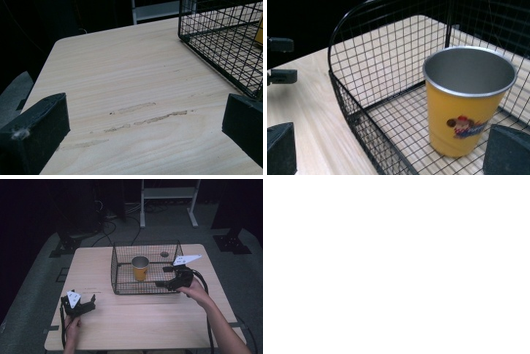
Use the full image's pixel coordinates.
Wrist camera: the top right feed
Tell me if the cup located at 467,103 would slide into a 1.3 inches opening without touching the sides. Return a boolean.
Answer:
false
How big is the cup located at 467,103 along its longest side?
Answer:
4.7 inches
